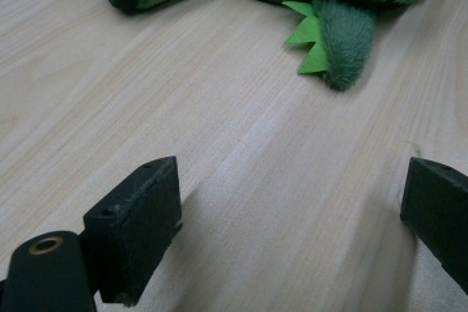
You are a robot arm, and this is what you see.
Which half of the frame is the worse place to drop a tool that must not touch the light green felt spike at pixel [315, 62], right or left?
right

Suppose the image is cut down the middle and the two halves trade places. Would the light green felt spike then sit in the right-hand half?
no

